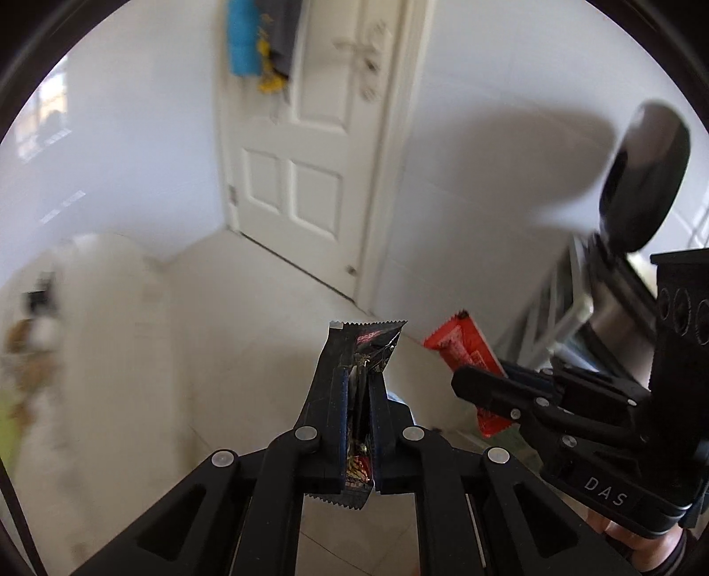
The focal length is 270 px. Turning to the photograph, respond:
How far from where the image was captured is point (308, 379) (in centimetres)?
88.7

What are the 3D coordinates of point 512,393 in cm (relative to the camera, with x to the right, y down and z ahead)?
(7.9, 4.1, 11.9)

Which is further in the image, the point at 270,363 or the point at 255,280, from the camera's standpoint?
the point at 255,280

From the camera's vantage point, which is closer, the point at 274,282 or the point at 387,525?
the point at 387,525

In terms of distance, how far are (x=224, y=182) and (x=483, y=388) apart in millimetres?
1452

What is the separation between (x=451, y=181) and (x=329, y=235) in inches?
20.27

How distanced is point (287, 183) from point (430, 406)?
3.131ft

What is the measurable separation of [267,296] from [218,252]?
0.420 meters

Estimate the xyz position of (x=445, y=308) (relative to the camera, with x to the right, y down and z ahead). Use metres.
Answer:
(0.295, -0.010, 0.872)

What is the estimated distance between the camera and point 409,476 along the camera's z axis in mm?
67

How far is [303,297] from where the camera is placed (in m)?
1.124

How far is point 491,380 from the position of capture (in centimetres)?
12.8

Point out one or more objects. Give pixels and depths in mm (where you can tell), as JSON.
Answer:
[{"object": "round marble table", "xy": [110, 310]}, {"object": "red wrapper", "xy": [465, 349], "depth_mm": 157}, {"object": "white door", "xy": [310, 146], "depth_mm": 802}, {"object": "black snack wrapper", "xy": [365, 349]}, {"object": "metal rack", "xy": [571, 318], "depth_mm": 337}]

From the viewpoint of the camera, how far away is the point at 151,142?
774 millimetres

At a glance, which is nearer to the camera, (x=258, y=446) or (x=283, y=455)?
(x=283, y=455)

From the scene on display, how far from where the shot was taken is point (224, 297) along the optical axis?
1069 mm

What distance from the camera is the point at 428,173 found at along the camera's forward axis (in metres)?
0.636

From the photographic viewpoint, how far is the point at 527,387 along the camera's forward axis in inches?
4.57
